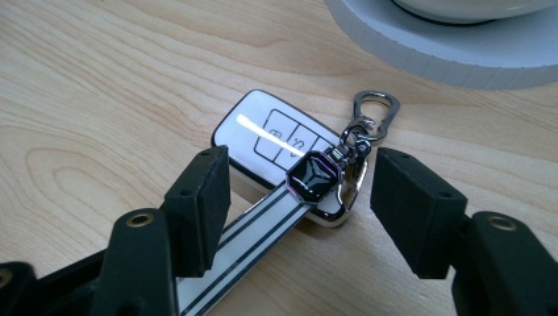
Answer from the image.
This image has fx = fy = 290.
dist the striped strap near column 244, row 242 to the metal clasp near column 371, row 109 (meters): 0.093
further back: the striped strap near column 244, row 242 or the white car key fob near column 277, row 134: white car key fob
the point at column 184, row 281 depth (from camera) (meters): 0.076
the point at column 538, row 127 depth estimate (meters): 0.135
